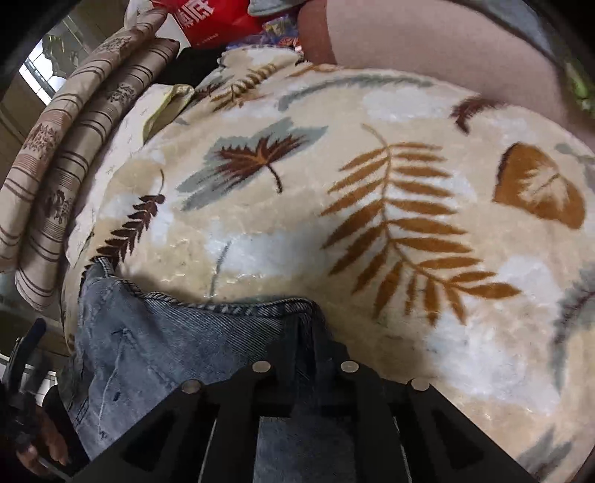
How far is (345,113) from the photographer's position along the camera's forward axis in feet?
0.700

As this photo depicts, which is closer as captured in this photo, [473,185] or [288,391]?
[288,391]

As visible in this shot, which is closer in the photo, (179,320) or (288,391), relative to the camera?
(288,391)

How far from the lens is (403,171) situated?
0.164m

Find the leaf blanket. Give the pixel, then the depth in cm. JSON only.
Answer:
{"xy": [334, 207], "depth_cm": 16.7}

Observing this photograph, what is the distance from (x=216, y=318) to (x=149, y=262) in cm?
13.5

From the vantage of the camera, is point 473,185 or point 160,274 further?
point 160,274

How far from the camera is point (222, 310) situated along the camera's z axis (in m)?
0.136

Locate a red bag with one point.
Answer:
(211, 18)

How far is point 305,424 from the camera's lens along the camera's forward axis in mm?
95

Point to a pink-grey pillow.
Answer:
[427, 55]

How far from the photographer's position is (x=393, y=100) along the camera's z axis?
206mm

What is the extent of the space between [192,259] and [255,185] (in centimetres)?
8.7

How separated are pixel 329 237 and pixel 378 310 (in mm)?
60

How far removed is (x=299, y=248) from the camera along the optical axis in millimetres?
161

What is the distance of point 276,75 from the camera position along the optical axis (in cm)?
33.1

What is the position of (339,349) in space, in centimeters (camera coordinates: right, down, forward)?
(1.6, 3.7, 9.2)

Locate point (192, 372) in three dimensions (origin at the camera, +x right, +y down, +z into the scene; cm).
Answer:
(-6.5, 6.6, 11.4)

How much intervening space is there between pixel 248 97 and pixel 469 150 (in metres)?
0.338

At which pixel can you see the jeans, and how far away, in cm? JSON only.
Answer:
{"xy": [156, 349], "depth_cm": 12.1}

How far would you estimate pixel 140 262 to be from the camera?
8.25 inches
